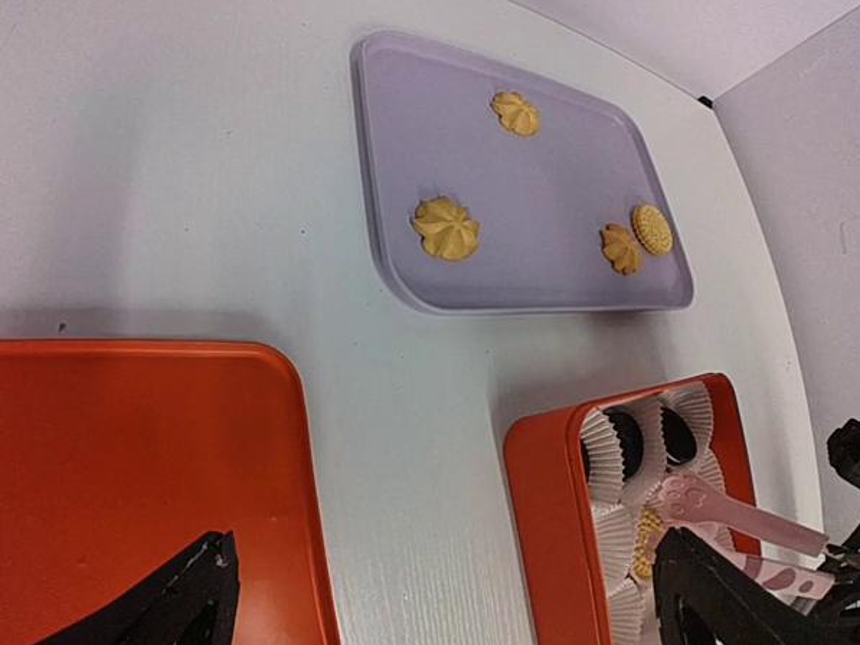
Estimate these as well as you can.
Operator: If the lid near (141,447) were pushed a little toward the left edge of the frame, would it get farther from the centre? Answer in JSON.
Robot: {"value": "yes"}
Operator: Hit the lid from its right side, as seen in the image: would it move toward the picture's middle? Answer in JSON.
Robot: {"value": "no"}
